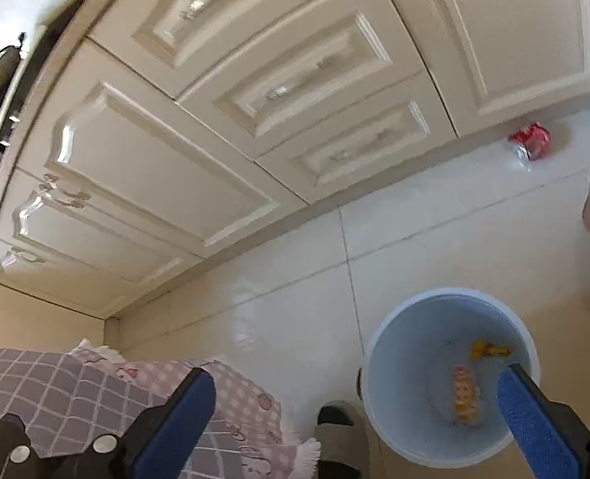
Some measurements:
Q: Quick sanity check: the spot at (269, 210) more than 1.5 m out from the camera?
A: No
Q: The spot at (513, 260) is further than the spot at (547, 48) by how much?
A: ~0.150 m
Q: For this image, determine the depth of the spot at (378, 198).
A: ~0.890 m
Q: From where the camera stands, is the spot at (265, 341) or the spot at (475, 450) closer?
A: The spot at (475, 450)
